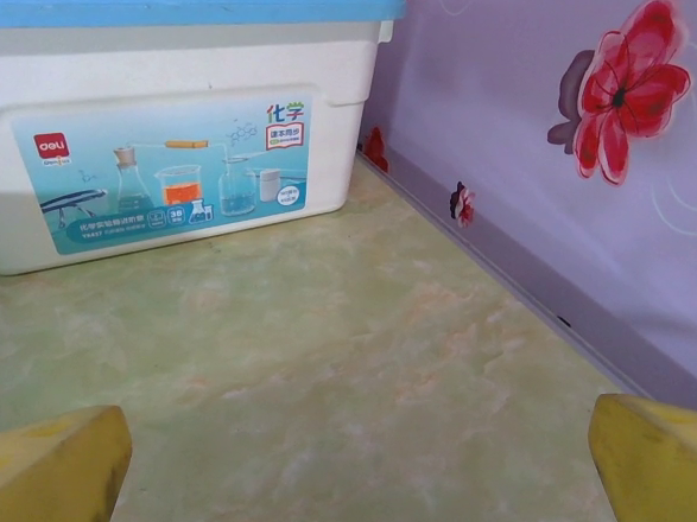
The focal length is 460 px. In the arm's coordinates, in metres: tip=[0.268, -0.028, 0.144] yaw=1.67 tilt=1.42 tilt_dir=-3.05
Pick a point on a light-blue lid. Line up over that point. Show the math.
Light-blue lid: at (181, 0)
Where the gripper would land: below the image
Gap right in the image ≈ -0.095 m
Gap up in the image ≈ 0.219 m
Image right, in the arm's axes = (cos(yaw), sin(yaw)) = (cos(1.67), sin(1.67)) = (-0.099, 0.995)
Image up, in the arm's axes = (-sin(yaw), cos(yaw)) = (-0.995, -0.099)
Move = gap right × image right + gap up × image up = -0.095 × (-0.099, 0.995) + 0.219 × (-0.995, -0.099) = (-0.208, -0.116) m
Target = tip + move = (0.268, -0.028) + (-0.208, -0.116) = (0.060, -0.144) m
Distance to move = √((-0.208)² + (-0.116)²) = 0.238 m
Lined up already (within 0.02 m)? 0.238 ≥ 0.02, so no
